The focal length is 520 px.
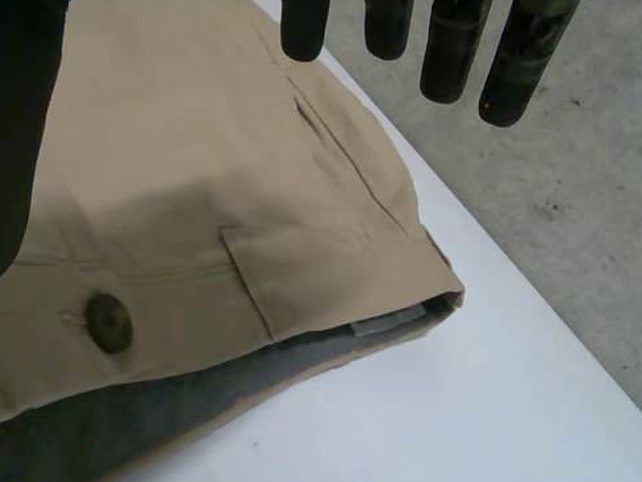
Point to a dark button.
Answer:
(108,321)

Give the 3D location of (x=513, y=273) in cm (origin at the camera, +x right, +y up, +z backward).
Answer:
(22.2, -3.7, -61.5)

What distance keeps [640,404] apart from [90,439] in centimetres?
63.3

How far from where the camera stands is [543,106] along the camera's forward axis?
0.606m

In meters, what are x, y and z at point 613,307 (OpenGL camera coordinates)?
(0.328, -0.075, -0.602)

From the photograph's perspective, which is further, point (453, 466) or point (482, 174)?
point (482, 174)

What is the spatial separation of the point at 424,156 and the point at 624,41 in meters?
0.241

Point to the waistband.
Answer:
(265, 260)

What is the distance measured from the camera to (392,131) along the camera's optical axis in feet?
2.211

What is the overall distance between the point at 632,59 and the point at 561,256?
0.220 m

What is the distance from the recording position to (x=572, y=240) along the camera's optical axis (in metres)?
0.612

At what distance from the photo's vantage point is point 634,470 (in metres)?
0.470

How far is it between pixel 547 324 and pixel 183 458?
0.498 meters

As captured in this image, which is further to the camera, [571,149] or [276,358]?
[571,149]

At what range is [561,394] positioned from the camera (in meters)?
0.461

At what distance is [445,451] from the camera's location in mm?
268

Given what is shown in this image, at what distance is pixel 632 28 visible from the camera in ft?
1.828

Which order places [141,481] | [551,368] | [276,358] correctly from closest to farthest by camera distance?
1. [141,481]
2. [276,358]
3. [551,368]

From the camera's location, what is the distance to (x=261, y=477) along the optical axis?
0.183 meters
